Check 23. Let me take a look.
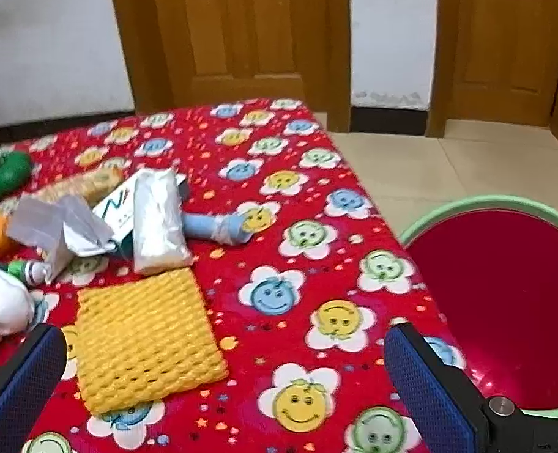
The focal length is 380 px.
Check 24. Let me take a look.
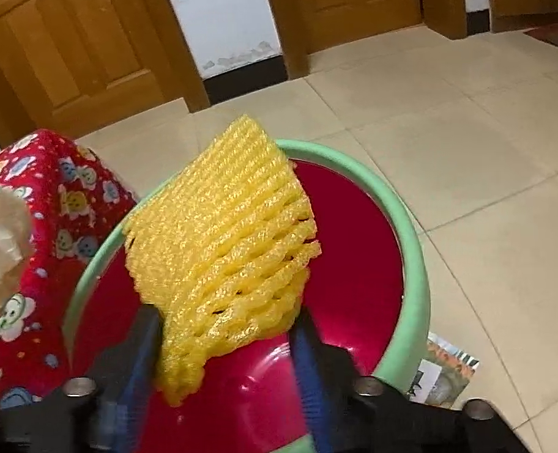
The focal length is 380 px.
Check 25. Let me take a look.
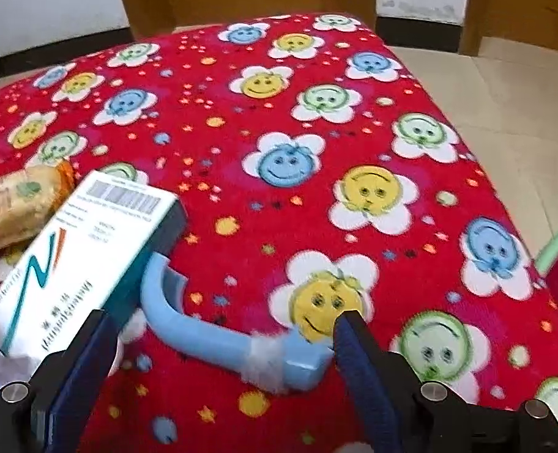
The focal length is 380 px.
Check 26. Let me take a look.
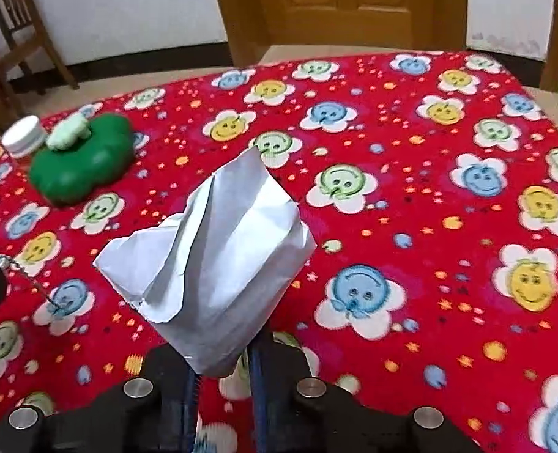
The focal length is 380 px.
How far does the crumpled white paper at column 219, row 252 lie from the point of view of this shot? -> Roughly 0.09 meters
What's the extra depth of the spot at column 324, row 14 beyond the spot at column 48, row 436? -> Roughly 1.40 meters
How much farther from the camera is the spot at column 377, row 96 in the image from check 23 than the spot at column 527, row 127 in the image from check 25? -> 0.48 meters
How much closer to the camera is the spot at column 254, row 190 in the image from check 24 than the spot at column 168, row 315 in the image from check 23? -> 0.07 meters
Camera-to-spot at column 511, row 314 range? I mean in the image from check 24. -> Roughly 0.67 meters
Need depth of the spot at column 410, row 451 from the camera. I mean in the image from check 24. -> Roughly 0.06 meters
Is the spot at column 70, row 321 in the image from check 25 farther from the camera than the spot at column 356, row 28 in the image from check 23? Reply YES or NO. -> NO
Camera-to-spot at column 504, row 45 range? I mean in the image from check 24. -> Roughly 1.47 meters
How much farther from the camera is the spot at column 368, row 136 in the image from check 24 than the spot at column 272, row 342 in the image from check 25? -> 1.07 meters
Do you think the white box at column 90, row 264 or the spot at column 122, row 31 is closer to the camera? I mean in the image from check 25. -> The white box at column 90, row 264
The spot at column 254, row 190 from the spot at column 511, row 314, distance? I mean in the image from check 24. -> Roughly 0.76 meters
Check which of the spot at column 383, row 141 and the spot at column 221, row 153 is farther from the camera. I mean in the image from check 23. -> The spot at column 383, row 141
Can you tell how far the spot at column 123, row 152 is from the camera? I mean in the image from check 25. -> Roughly 0.19 meters
